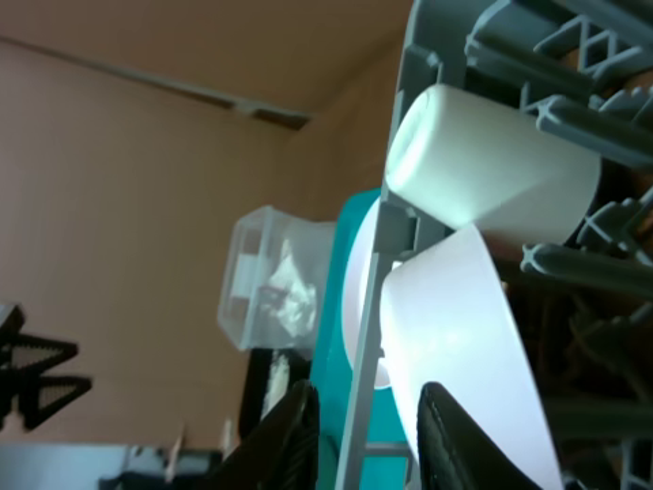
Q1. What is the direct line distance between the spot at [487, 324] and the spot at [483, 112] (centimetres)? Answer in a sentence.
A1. The distance separating the spot at [487, 324] and the spot at [483, 112] is roughly 9.8 cm.

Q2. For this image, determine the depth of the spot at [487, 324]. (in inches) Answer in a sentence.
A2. The spot at [487, 324] has a depth from the camera of 5.6 in.

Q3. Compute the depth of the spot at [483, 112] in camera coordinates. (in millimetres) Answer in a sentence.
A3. The spot at [483, 112] sits 188 mm from the camera.

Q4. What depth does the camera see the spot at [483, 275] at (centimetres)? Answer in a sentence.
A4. The z-distance from the camera to the spot at [483, 275] is 14.9 cm.

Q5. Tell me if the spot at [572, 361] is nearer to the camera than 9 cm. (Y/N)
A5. N.

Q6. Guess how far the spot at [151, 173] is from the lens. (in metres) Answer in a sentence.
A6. The distance between the lens and the spot at [151, 173] is 1.045 m.

